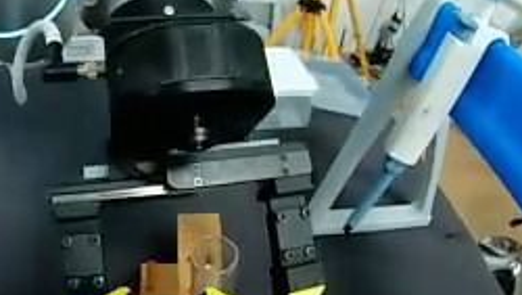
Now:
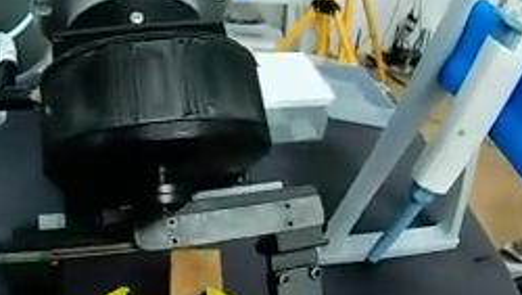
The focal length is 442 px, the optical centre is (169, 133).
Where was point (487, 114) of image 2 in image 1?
[447, 97]
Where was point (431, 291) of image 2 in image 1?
[405, 260]
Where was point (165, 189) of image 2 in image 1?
[200, 130]
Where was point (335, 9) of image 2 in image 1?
[320, 8]
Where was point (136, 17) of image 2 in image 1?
[168, 10]
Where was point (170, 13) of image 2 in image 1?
[194, 7]
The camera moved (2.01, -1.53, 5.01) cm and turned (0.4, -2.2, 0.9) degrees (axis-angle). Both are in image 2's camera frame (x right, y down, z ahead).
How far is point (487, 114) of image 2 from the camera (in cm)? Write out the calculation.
In image 1: (447, 97)
Lens distortion: too large to triangulate
Depth by eye ≈ 20.4 cm
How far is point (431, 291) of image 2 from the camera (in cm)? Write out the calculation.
In image 1: (405, 260)
Lens distortion: too large to triangulate
Depth by eye ≈ 35.1 cm
